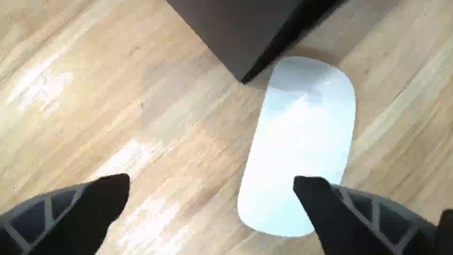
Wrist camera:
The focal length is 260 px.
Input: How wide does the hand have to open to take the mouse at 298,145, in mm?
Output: 58 mm
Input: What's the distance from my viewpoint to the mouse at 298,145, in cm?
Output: 14.9 cm
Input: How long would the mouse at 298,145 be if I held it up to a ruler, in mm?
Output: 111 mm
